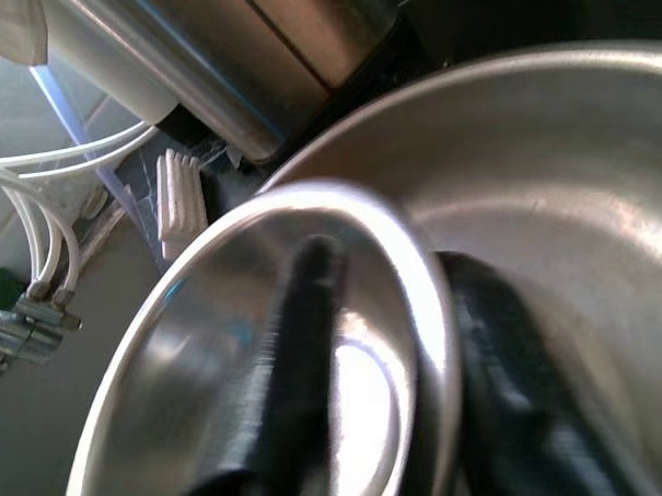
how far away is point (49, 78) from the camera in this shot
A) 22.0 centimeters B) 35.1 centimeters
B)
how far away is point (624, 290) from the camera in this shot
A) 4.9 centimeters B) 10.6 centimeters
B)
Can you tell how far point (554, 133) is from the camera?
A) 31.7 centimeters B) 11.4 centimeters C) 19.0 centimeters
B)
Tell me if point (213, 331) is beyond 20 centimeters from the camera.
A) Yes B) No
B)
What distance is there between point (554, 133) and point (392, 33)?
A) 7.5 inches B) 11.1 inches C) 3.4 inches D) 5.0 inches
D)
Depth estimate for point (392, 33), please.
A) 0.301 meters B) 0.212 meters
B)
